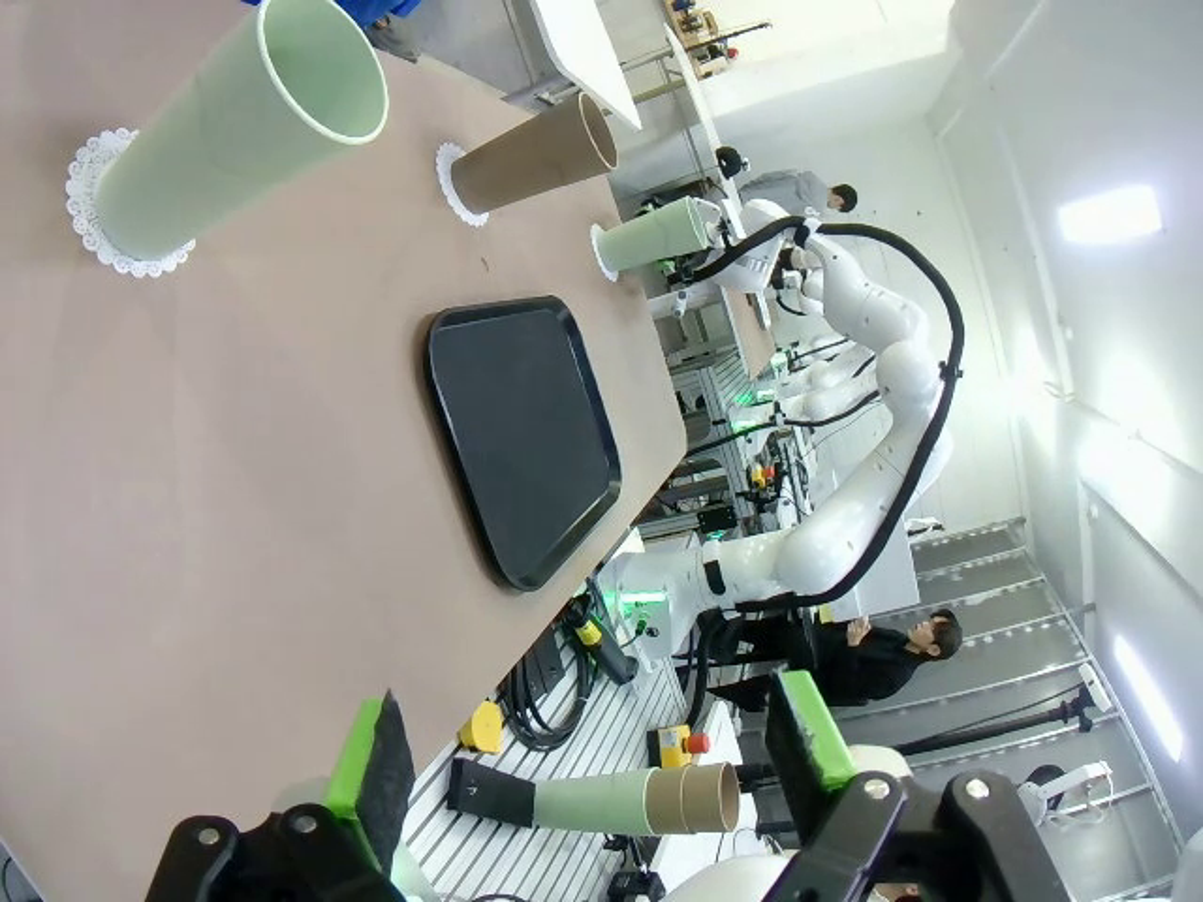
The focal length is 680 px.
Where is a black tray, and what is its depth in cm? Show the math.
Pixel: (508, 365)
Edges: (487, 305), (567, 554)
Size in pixels = √((567 - 487)² + (554 - 305)²) = 262 px
Real size ≈ 26.1 cm
Depth = focal length · real size / size in pixels = 680 · 26.1 / 262 = 67.7 cm
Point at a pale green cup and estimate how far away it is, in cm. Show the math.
Pixel: (670, 230)
Edges: (645, 215), (656, 259)
Size in pixels = √((656 - 645)² + (259 - 215)²) = 45 px
Real size ≈ 7.1 cm
Depth = focal length · real size / size in pixels = 680 · 7.1 / 45 = 107.3 cm
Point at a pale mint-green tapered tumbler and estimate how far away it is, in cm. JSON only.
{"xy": [282, 111], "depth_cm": 22.8}
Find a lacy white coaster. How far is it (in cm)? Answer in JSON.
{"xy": [102, 149], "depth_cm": 28.4}
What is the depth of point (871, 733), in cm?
382.0
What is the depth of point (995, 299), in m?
4.426
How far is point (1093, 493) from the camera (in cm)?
349.6
